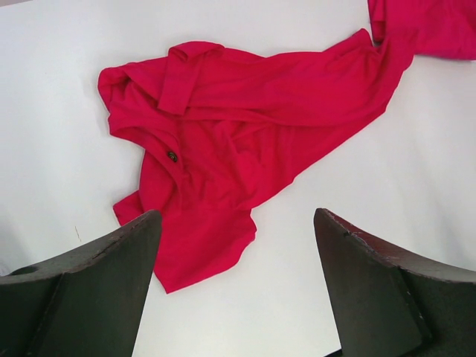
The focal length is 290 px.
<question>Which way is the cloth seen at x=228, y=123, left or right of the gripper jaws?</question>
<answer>left</answer>
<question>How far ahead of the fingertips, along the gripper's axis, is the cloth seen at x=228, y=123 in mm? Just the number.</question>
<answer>292</answer>
